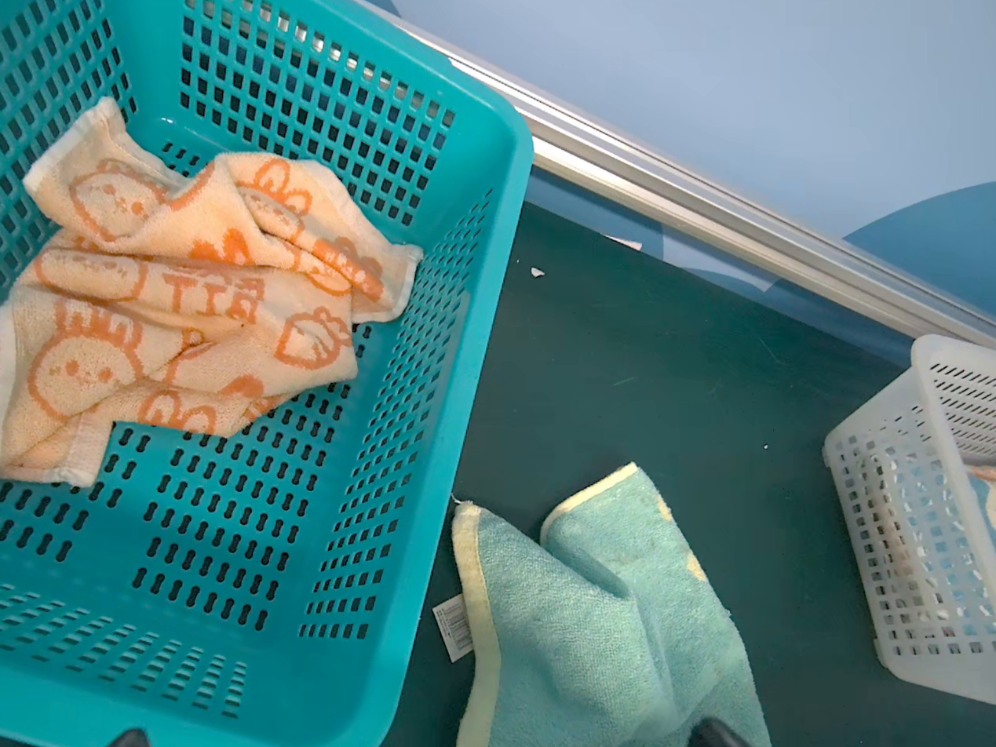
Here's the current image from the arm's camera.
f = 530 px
After a horizontal flip of this frame, like a selfie preview, where would the orange towel at pixel (195, 293) appear: right or left?
Answer: right
On which side should I place a label so it stays clear of the orange towel at pixel (195, 293), left or right?
Answer: right
